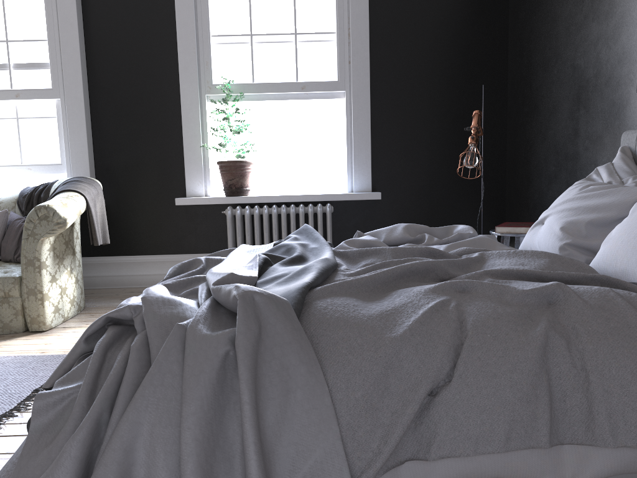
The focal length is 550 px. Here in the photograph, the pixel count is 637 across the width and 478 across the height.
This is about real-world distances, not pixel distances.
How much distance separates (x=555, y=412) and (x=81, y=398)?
51.6 inches

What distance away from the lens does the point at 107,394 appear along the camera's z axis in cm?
146

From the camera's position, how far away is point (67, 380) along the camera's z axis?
5.25 feet

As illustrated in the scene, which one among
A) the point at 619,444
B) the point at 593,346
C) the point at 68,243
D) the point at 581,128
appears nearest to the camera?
the point at 619,444

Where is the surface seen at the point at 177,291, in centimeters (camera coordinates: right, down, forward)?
(-53, 16, 208)

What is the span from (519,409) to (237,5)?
16.0 feet

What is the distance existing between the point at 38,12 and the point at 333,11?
282 centimetres

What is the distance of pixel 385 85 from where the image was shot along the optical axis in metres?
5.49

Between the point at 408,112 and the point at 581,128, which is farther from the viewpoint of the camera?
the point at 408,112

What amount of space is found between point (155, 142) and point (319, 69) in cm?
178

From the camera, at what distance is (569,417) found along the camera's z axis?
154 centimetres

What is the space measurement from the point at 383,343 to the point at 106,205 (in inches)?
185

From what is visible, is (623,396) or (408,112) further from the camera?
(408,112)

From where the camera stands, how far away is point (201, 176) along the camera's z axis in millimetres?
5445

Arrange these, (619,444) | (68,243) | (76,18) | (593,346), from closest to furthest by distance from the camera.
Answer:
(619,444) < (593,346) < (68,243) < (76,18)

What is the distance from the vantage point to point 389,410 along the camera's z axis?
1523 millimetres

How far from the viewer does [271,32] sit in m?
5.33

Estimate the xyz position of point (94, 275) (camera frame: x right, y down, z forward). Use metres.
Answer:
(-2.30, 0.26, 5.68)

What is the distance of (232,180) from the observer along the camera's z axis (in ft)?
17.4

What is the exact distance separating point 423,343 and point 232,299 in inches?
22.4

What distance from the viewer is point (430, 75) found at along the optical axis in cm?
549

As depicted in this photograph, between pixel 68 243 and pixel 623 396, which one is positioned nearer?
pixel 623 396

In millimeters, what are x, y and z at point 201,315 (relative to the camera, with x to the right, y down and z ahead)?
(-339, 189, 1595)
